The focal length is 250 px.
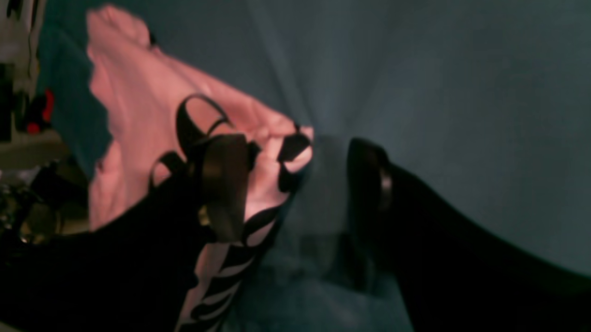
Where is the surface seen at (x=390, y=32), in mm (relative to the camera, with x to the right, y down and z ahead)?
(42, -60, 113)

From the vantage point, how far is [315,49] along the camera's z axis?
0.137 meters

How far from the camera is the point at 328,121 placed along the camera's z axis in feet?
0.445

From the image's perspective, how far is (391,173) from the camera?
3.15 inches

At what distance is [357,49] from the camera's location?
0.402ft

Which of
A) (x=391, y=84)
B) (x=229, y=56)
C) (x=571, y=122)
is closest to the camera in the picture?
(x=571, y=122)

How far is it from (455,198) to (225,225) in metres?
0.093

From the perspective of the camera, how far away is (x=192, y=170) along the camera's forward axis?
0.082 metres

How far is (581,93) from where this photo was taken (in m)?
0.081

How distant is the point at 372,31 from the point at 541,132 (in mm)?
78

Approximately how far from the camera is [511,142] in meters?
0.093

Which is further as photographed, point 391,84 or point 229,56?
point 229,56

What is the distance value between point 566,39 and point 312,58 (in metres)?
0.100

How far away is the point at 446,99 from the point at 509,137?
26 mm

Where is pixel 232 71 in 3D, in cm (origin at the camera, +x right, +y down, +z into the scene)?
(-4.3, -6.5, 17.3)

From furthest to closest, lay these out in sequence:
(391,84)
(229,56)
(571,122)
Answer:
(229,56)
(391,84)
(571,122)

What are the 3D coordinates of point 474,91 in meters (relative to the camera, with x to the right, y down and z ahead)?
(0.069, -0.029, 0.097)

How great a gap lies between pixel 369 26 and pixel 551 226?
0.108 metres

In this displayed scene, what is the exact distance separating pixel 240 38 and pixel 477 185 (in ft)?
0.523

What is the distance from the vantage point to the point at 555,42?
8.3 centimetres

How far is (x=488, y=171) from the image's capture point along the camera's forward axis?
0.321ft

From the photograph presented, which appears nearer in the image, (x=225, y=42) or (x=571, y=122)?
(x=571, y=122)

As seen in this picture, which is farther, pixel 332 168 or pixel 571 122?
pixel 332 168
